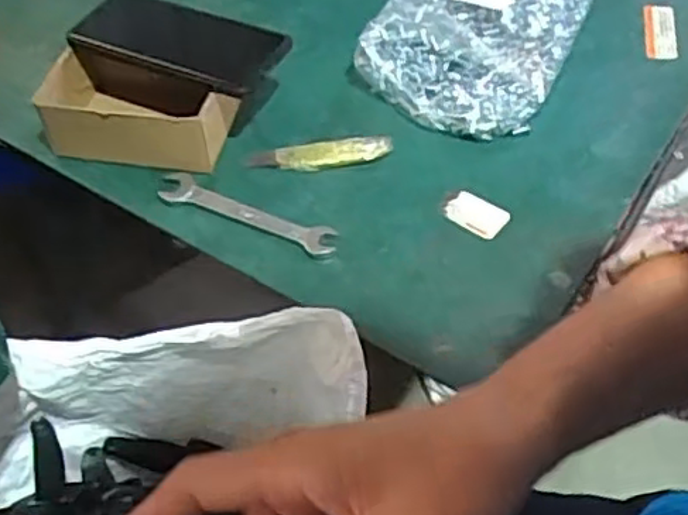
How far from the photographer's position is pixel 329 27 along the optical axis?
734 millimetres

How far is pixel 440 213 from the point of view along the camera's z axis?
592 mm

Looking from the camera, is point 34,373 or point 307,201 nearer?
point 34,373

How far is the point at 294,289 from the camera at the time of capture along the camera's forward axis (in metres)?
0.544

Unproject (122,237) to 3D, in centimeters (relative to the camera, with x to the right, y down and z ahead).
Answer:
(-19.2, -1.7, 72.4)

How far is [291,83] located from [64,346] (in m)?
0.292

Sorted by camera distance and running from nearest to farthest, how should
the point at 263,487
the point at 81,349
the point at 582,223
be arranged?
the point at 263,487
the point at 81,349
the point at 582,223

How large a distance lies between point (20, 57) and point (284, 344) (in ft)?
1.152

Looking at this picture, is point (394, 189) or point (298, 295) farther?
point (394, 189)

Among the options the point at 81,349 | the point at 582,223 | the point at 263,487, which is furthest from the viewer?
the point at 582,223

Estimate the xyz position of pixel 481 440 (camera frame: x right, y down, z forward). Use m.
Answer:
(0.046, 0.062, 0.281)

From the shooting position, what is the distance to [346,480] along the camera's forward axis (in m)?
0.268

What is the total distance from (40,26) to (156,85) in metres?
0.138

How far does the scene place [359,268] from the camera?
1.819ft

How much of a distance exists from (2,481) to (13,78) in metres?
0.309

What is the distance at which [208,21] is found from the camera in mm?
629

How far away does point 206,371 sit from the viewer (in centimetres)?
54.1

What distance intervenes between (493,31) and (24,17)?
1.301 feet

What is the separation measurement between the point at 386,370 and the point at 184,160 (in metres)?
0.215

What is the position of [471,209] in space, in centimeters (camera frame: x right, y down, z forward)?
(9.1, -3.4, 59.4)

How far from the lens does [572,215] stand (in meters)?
0.588

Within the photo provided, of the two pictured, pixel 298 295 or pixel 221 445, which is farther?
pixel 221 445

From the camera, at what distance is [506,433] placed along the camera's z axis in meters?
0.282
